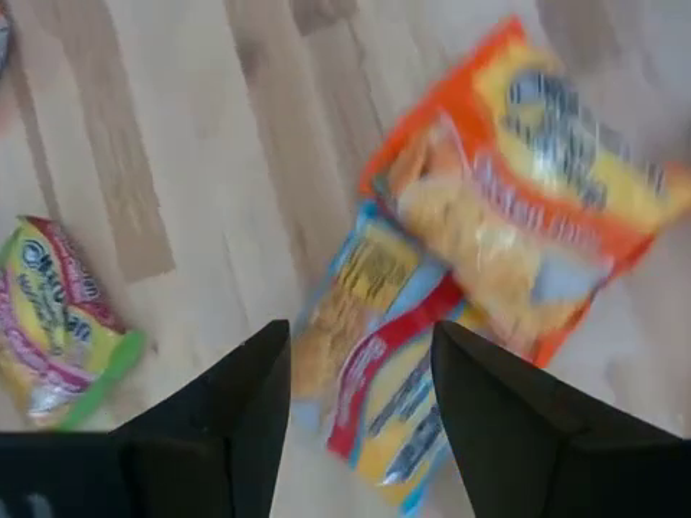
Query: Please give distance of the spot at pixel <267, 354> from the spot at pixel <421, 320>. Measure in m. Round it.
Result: Around 0.17 m, point to point.
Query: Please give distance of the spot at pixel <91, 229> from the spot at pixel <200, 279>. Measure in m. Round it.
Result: Around 0.10 m, point to point.
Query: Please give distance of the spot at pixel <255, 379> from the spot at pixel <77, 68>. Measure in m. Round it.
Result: Around 0.36 m, point to point.
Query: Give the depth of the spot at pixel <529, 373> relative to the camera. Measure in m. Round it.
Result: Depth: 0.08 m.
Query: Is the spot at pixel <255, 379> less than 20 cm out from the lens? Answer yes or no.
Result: Yes.
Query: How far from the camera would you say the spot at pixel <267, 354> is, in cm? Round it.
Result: That's 8 cm.
